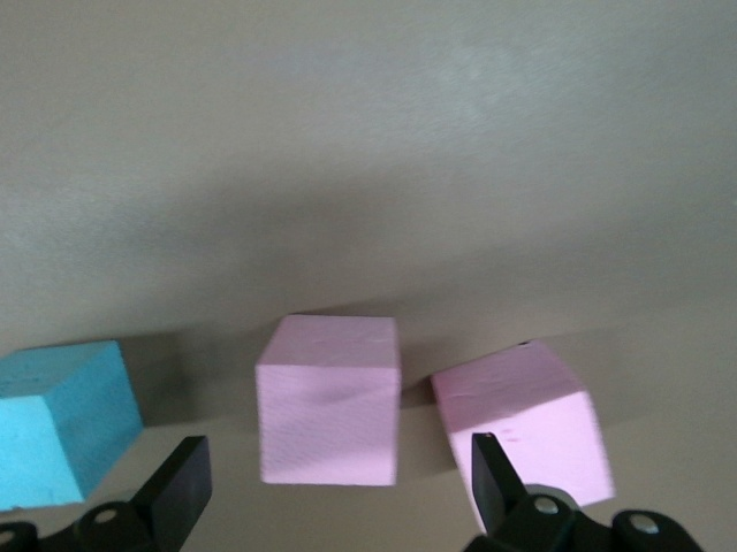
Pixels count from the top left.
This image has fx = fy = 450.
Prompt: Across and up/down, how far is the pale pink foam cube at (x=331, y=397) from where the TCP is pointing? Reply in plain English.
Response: Shift 6 mm to the left and 6 mm up.

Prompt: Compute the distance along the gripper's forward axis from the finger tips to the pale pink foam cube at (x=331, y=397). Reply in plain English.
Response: The pale pink foam cube at (x=331, y=397): 25 mm.

